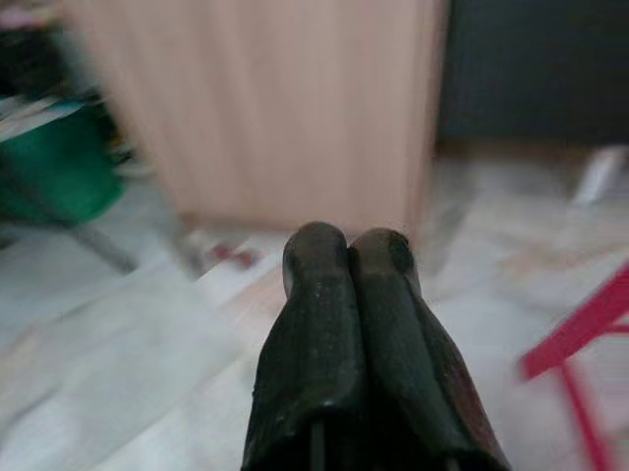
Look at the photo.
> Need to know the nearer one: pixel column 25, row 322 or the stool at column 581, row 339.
stool at column 581, row 339
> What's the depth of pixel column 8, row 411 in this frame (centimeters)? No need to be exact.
74
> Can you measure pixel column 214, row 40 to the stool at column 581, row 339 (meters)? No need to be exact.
0.66
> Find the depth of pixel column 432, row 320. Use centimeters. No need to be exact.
7
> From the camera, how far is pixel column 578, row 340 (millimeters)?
524
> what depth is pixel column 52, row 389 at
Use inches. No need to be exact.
30
